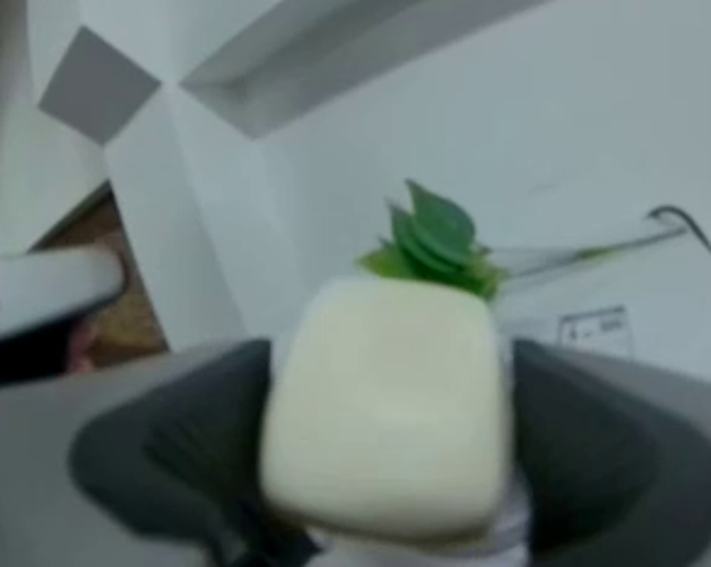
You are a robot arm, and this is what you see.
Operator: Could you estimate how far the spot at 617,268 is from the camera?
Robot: about 26.4 cm
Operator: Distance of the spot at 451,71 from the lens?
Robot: about 52.5 cm
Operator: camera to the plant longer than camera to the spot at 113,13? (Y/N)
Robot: N
